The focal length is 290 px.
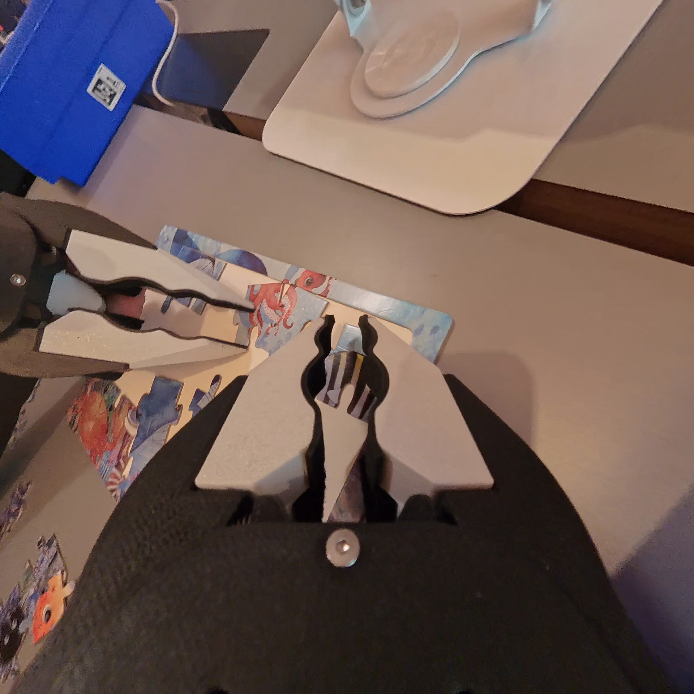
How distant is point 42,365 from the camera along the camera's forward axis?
153 mm

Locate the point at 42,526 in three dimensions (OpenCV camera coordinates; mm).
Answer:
(-273, 161, 261)

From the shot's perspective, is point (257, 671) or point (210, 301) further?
point (210, 301)

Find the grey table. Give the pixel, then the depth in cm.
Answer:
(338,210), 19.7 cm

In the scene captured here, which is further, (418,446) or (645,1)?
(645,1)

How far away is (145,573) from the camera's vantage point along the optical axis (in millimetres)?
49

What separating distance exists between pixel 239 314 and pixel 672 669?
0.821ft

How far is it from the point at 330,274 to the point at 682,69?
18.2 centimetres

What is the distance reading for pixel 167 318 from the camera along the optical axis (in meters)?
0.254

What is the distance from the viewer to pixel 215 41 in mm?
354

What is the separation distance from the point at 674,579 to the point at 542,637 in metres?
0.098

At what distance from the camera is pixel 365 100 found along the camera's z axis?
0.650 feet

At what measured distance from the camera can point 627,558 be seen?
9.8cm

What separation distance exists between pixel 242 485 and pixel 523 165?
18.1cm

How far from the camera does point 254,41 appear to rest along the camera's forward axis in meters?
0.308

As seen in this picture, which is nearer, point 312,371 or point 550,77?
point 312,371

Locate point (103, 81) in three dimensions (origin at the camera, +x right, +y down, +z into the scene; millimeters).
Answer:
(-331, -361, 396)

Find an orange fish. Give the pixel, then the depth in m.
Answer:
(48, 597), 0.232 m

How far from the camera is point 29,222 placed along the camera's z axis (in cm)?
15.5
